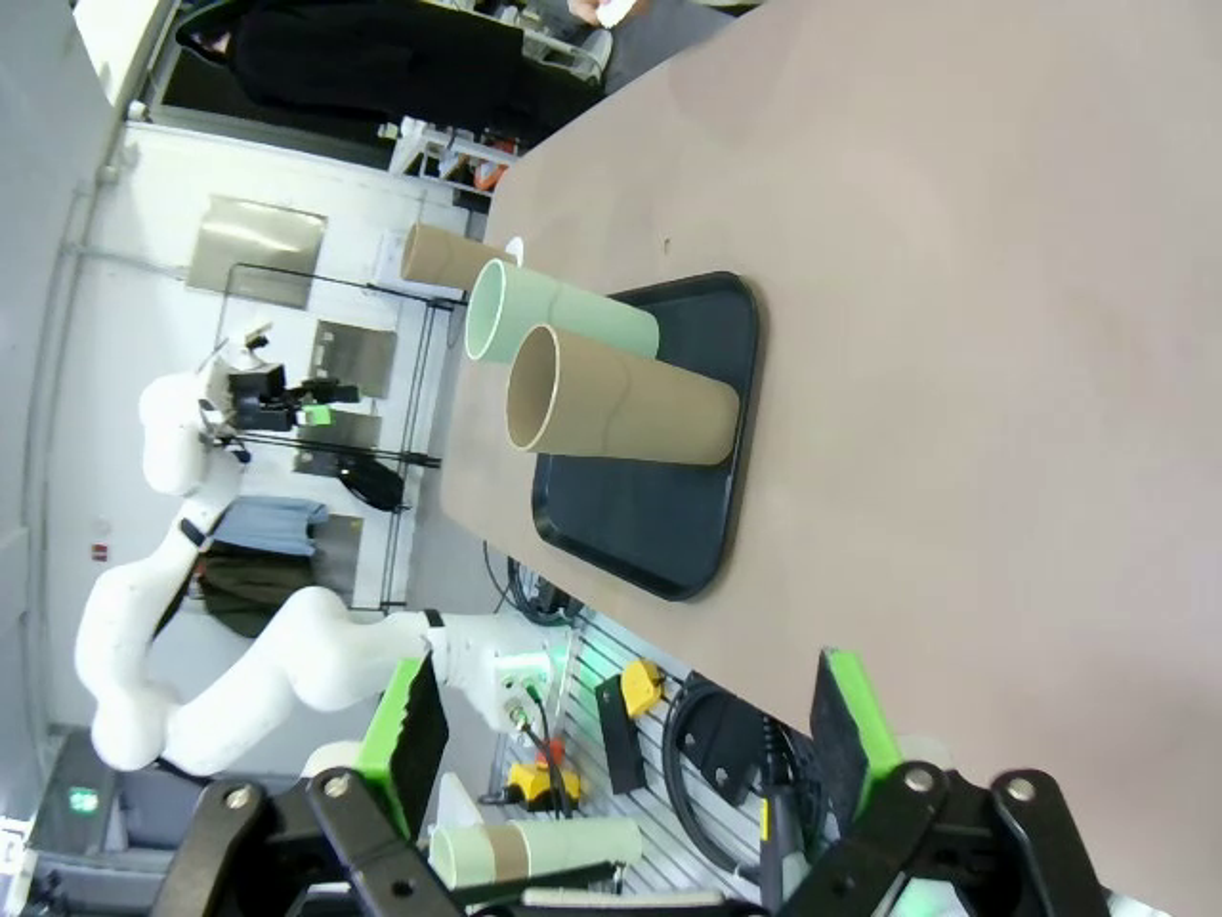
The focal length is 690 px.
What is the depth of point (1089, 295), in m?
0.284
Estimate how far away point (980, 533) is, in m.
0.332
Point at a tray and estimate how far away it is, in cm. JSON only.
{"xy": [642, 520], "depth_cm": 60.6}
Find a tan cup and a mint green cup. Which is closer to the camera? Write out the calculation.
Tan cup: at (583, 396), depth ~ 42.6 cm
Mint green cup: at (516, 300), depth ~ 52.8 cm
Compare the depths: 42.6 < 52.8
Answer: tan cup
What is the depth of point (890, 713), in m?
0.364
